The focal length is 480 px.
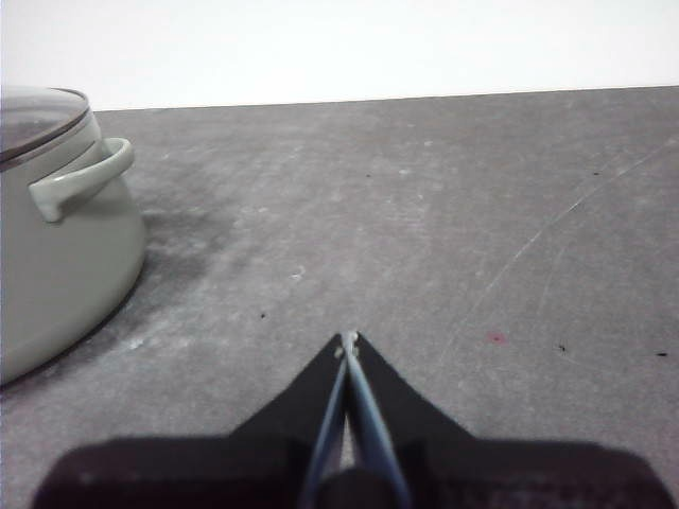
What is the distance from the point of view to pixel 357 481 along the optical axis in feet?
0.290

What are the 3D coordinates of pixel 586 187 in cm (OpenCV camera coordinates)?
(21.8, -6.0, 44.1)

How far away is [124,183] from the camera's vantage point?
35.6 cm

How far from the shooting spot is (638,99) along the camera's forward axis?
625 mm

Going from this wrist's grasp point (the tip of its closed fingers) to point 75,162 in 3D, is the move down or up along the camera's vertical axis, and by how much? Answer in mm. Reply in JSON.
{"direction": "up", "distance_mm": 82}

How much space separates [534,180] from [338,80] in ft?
1.336

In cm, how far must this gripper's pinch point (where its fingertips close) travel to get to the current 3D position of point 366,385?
3.7

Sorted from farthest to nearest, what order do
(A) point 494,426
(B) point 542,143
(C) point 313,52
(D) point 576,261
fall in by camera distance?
(C) point 313,52
(B) point 542,143
(D) point 576,261
(A) point 494,426

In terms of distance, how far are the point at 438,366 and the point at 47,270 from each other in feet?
0.780

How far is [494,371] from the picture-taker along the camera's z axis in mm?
275

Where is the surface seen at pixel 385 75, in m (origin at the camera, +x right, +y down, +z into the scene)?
(0.058, -0.273, 0.738)

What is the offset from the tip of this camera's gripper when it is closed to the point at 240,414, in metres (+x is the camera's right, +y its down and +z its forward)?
(-0.060, 0.065, 0.136)

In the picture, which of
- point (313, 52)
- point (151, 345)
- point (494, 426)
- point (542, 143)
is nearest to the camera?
point (494, 426)

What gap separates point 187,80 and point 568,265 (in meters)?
0.705

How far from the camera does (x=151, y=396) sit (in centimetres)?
28.9

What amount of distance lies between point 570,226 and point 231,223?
302 millimetres

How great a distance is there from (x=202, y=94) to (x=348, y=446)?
733mm

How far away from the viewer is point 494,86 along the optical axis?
0.711 meters

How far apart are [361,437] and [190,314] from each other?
273 mm

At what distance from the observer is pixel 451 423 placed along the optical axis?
0.083 meters

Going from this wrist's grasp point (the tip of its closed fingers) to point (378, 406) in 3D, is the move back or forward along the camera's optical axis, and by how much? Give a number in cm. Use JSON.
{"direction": "back", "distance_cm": 4.5}

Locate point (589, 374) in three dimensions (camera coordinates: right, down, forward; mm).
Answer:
(133, 67, 265)

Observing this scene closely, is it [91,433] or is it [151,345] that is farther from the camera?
[151,345]

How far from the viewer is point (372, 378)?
10.1 centimetres

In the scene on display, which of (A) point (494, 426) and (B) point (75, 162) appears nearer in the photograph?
(A) point (494, 426)

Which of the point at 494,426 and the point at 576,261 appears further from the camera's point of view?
the point at 576,261

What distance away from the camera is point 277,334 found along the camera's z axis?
1.056ft
